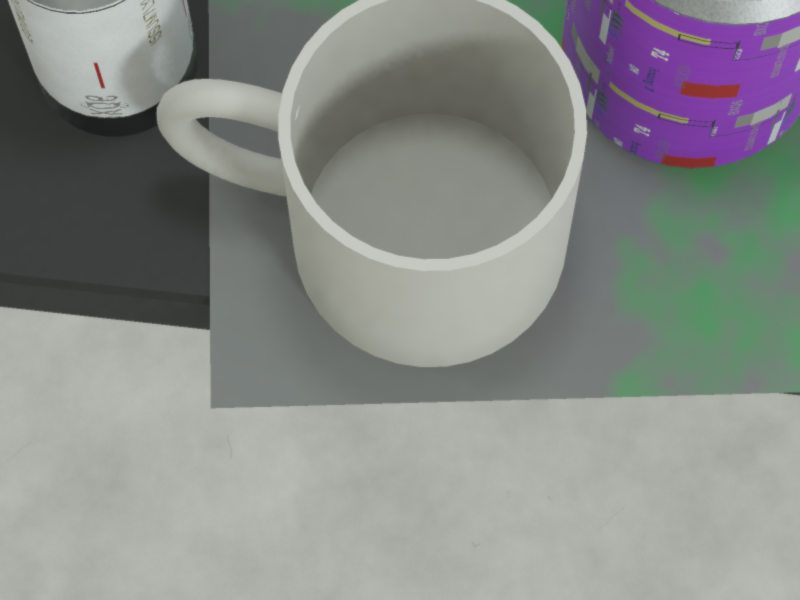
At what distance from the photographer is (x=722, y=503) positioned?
5.038 ft

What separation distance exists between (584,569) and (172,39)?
2.913ft

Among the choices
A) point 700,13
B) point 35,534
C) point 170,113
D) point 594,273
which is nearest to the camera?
point 700,13

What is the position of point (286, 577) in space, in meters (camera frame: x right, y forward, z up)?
(-0.069, 1.523, -0.168)

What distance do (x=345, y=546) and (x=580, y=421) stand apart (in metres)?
0.17

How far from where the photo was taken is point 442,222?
71.0 cm

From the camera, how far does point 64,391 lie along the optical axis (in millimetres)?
1559

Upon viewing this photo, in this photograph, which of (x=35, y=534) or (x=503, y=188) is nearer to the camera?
(x=503, y=188)

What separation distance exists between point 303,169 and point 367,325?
4.7 cm

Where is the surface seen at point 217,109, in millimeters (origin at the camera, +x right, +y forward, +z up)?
(-47, 646, 49)

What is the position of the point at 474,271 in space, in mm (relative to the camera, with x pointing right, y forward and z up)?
(19, 623, 7)

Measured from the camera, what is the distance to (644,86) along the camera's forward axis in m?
0.67

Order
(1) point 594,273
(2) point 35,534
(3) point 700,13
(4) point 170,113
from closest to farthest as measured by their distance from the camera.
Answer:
(3) point 700,13, (4) point 170,113, (1) point 594,273, (2) point 35,534

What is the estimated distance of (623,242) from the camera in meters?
0.71

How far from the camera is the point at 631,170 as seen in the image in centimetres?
71.8

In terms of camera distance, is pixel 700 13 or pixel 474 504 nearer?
pixel 700 13

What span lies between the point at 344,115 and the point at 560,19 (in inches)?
3.09

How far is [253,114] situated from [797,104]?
0.16m

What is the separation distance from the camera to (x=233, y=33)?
73.2 cm

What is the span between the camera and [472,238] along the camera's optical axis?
2.324 feet

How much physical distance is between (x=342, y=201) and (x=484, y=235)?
0.136ft

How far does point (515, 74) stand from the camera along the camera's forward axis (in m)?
0.67

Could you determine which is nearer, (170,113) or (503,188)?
(170,113)
